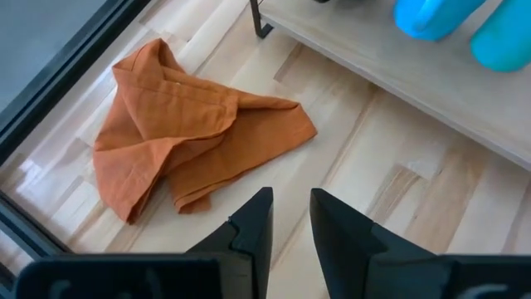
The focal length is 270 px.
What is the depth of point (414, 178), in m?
0.303
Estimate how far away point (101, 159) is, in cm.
29.9
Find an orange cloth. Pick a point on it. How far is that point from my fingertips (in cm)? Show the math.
Where the fingertips would meet: at (292, 199), depth ≈ 11.0 cm
Orange cloth: at (188, 144), depth ≈ 29.5 cm
Ahead = object depth − fingertip depth = 29.5 − 11.0 = 18.5 cm
Right of the fingertips ≈ -9.7 cm
Down from the fingertips ≈ -2.8 cm
Distance = √(ahead² + right² + down²) = √(18.5² + (-9.7)² + (-2.8)²) = 21.1 cm
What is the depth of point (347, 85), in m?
0.339
